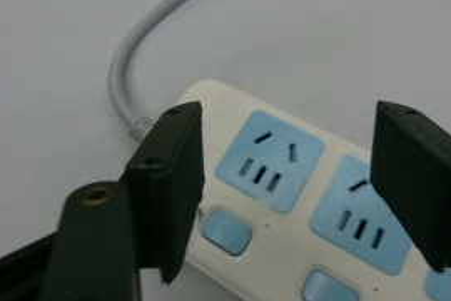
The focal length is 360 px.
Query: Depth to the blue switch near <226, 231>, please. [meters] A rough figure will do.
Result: Approximately 0.13 meters
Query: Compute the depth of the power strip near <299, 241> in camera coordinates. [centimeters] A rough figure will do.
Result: Approximately 13 centimeters
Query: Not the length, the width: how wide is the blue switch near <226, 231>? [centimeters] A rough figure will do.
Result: Approximately 1 centimeter
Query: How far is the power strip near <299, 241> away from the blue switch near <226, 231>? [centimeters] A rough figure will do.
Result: Approximately 3 centimeters
